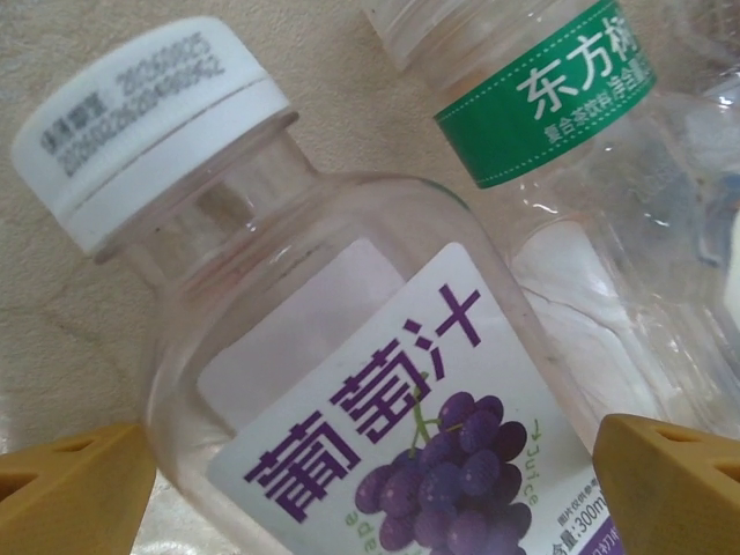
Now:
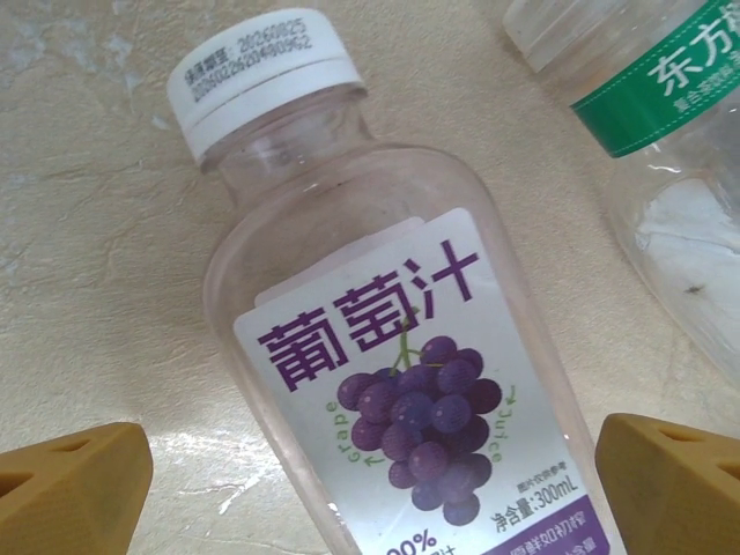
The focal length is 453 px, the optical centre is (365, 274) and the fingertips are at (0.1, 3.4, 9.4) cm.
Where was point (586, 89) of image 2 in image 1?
[452, 96]
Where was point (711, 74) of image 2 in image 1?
[588, 100]
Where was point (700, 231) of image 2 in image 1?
[561, 294]
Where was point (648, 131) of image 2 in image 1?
[514, 161]
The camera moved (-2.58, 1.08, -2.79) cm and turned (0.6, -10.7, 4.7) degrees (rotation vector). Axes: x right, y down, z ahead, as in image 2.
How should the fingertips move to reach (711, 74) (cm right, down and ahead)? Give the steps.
Match in image 1: (588, 100)
Lens distortion: small, but the shift is too small to rely on once the turn is undone
Estimated depth ≈ 9.8 cm
Right of the camera ≈ 7.6 cm
Down from the camera ≈ -4.4 cm
From the fingertips = (right, down, depth) − fingertips = (7.6, -4.4, 9.8) − (0.1, 3.4, 9.4) = (7.5, -7.8, 0.4) cm
Between the fingers? no
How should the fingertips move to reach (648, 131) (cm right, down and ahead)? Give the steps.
Match in image 1: (514, 161)
Lens distortion: too large to triangulate
Estimated depth ≈ 10.6 cm
Right of the camera = (x − centre x) × depth / focal length = (648 − 365) × 10.6 / 453 = 6.6 cm
Down from the camera = (y − centre y) × depth / focal length = (131 − 274) × 10.6 / 453 = -3.3 cm
From the fingertips = (right, down, depth) − fingertips = (6.6, -3.3, 10.6) − (0.1, 3.4, 9.4) = (6.5, -6.7, 1.2) cm
Between the fingers? no
